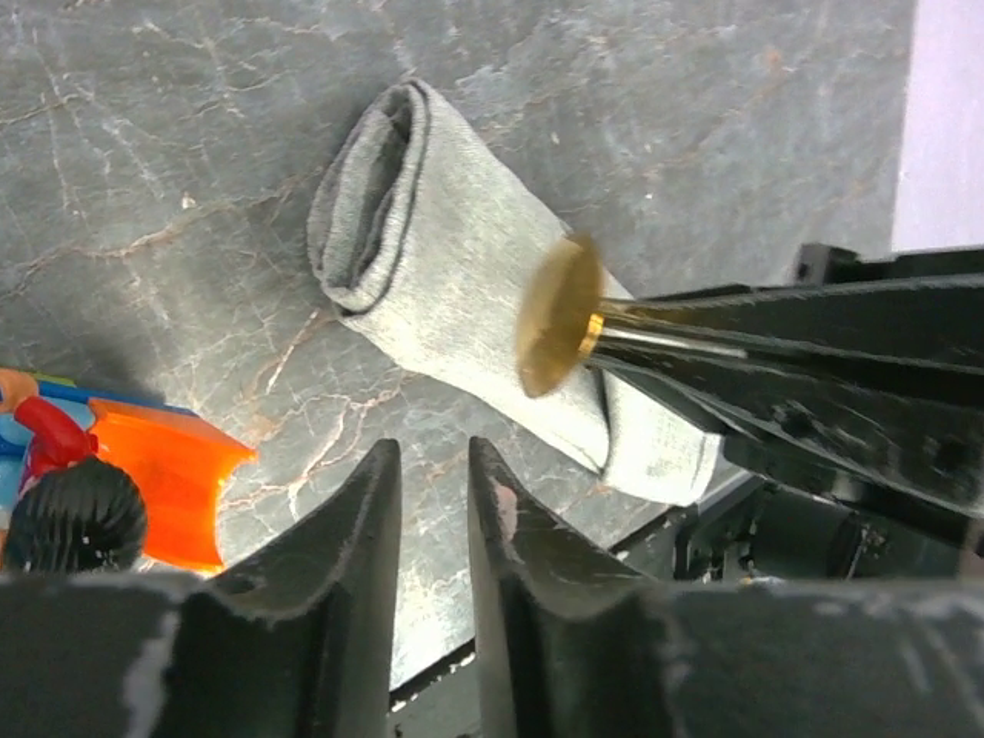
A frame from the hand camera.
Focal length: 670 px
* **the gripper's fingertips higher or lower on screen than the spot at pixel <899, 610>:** higher
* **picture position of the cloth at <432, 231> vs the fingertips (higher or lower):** higher
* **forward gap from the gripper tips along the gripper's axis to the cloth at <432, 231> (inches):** 3.9
